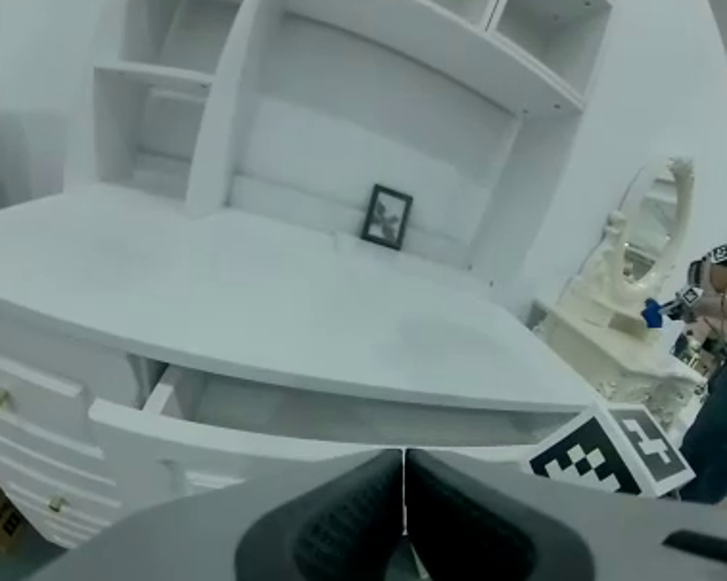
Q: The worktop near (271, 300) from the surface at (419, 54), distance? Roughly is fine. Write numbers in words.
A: Seven hundred twenty-three millimetres.
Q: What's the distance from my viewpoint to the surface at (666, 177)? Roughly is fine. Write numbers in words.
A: Eight hundred fifty-five millimetres.
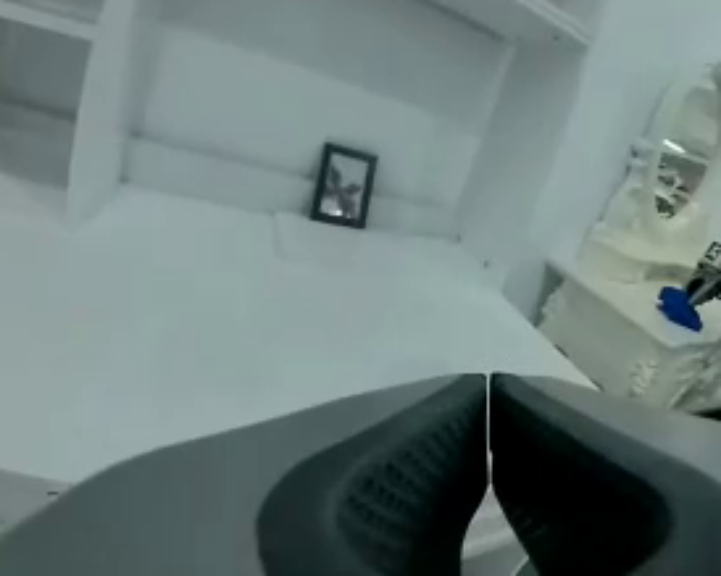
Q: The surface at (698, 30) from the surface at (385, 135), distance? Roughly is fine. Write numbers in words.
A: One thousand one hundred eighty-eight millimetres.
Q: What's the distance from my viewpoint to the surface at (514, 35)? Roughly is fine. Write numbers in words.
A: Six hundred ninety-four millimetres.
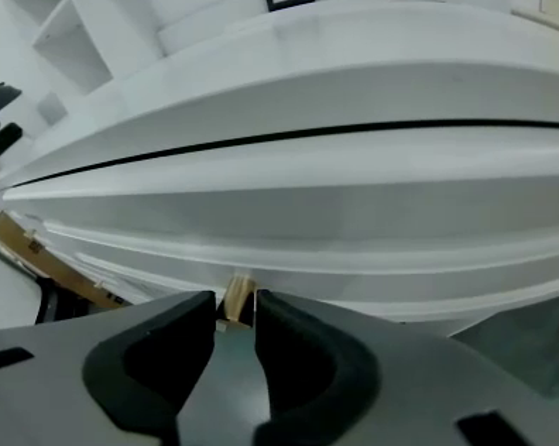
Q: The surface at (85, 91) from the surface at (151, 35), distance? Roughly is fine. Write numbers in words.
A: Three hundred twelve millimetres.
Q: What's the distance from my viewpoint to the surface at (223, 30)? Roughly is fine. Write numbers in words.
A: Four hundred thirty-five millimetres.
